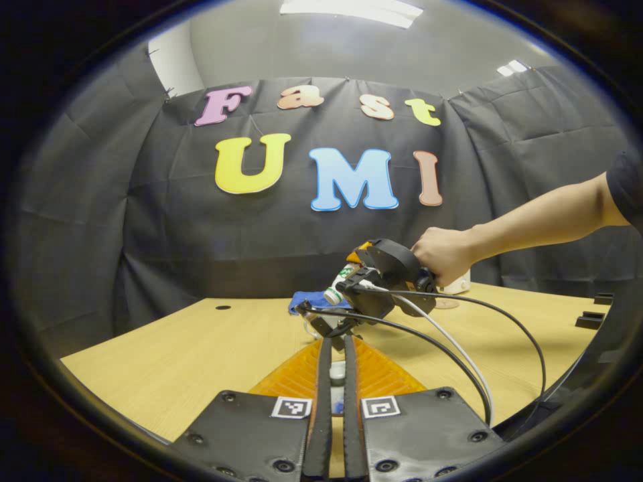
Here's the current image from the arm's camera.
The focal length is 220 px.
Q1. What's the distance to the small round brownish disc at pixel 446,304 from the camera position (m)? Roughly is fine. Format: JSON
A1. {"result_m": 0.56}

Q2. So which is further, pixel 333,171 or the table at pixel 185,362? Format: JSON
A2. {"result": "pixel 333,171"}

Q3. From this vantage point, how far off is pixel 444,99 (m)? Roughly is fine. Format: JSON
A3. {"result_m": 1.01}

